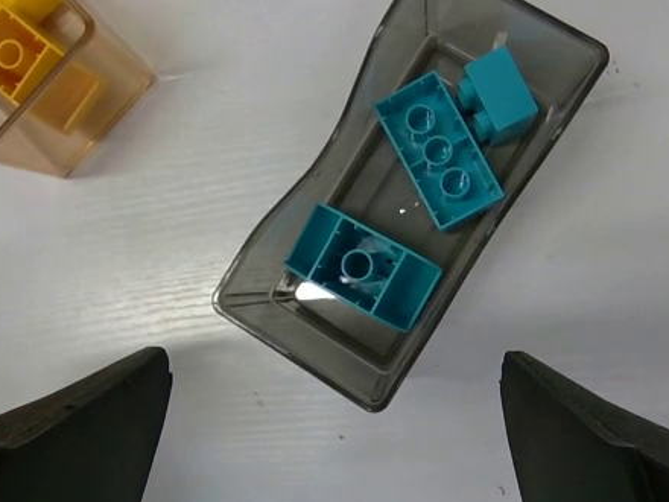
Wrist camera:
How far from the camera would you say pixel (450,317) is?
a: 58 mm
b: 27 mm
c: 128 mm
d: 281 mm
d
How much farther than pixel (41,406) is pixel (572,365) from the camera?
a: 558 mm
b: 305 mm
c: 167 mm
c
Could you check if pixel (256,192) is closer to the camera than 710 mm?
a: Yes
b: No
a
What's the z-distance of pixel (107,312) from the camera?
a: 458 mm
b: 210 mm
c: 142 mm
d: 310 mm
d
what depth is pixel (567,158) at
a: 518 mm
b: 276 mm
b
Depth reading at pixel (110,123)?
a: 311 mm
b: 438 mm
a
